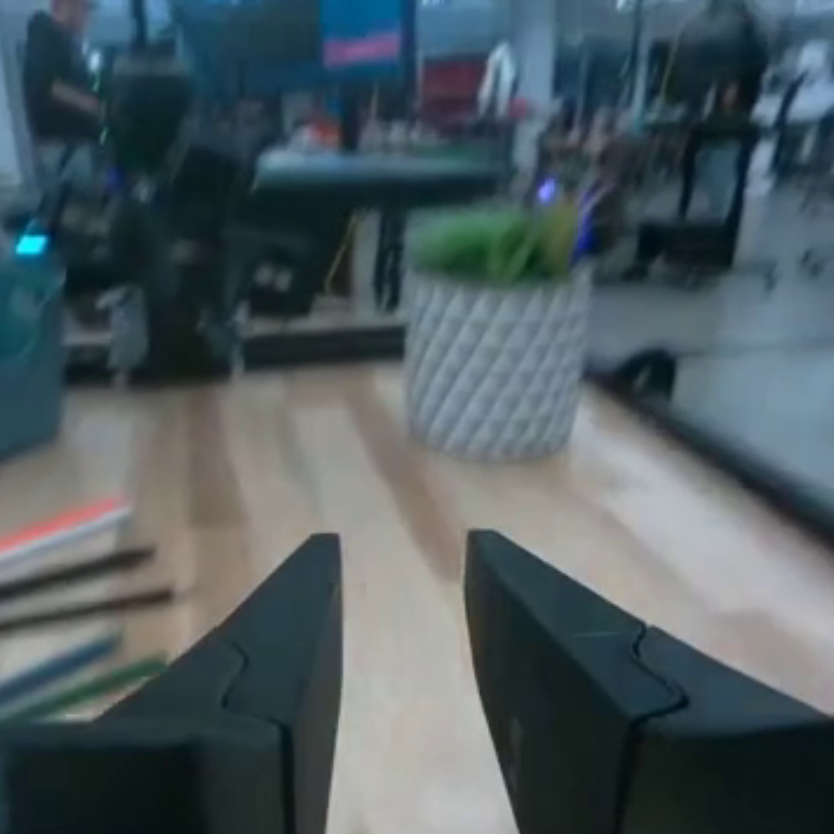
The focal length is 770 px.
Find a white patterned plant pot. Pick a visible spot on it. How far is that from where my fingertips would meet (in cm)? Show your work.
Where the fingertips would meet: pixel (405, 555), depth ≈ 10.9 cm
White patterned plant pot: pixel (494, 337), depth ≈ 51.6 cm
Forward = object depth - fingertip depth = 51.6 - 10.9 = 40.7 cm
Right of the fingertips ≈ 10.0 cm
Down from the fingertips ≈ -7.8 cm
Total distance = sqrt(forward^2 + right^2 + down^2) = sqrt(40.7^2 + 10.0^2 + (-7.8)^2) = 42.6 cm
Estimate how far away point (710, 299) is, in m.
4.551
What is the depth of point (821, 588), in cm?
40.6
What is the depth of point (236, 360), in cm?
74.0
